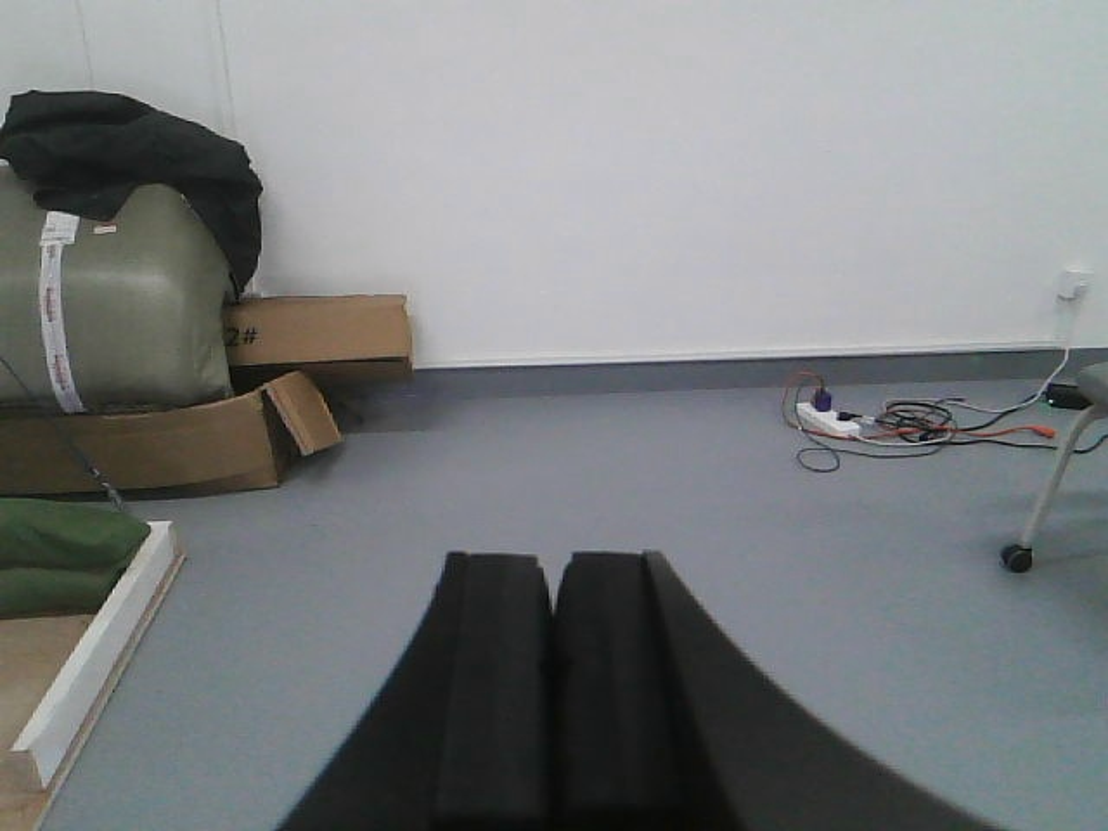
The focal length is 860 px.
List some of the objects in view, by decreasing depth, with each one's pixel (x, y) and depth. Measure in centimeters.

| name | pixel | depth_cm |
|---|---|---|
| white wall socket | [1070, 284] | 266.4 |
| white power strip | [812, 419] | 242.0 |
| cardboard box | [359, 338] | 224.2 |
| cardboard box | [244, 442] | 201.6 |
| black jacket | [82, 153] | 200.4 |
| large green cylindrical bag | [135, 319] | 190.8 |
| green fabric bag | [56, 558] | 155.6 |
| cardboard box | [68, 752] | 127.0 |
| white wooden frame | [51, 741] | 122.6 |

